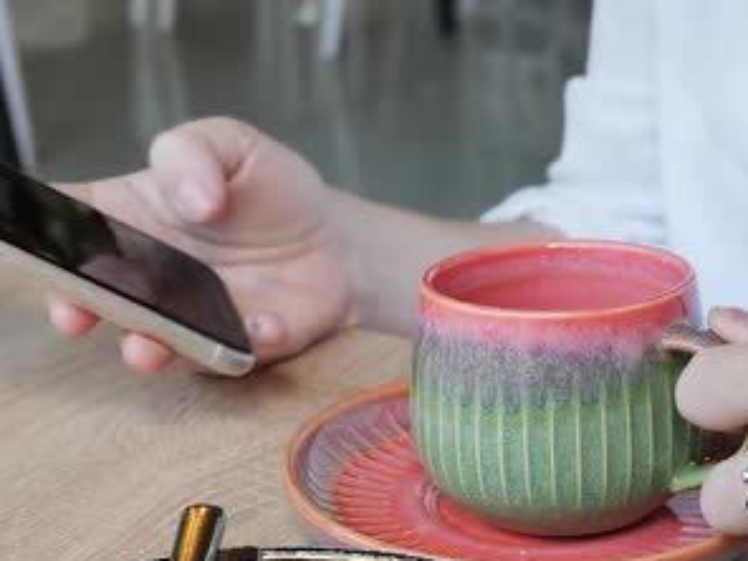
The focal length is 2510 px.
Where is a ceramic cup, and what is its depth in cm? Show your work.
Position in the image: (557, 382)
Endpoints: (549, 243), (564, 534)
Size in pixels = √((564 − 549)² + (534 − 243)²) = 291 px
Physical size ≈ 8.4 cm
Distance from the camera = focal length × physical size ÷ size in pixels = 2510 × 8.4 ÷ 291 = 72.5 cm
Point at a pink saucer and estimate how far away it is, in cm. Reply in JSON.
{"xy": [415, 519], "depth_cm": 76.8}
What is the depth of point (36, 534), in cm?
76.9
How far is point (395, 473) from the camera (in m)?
0.797
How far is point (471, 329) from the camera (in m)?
0.722
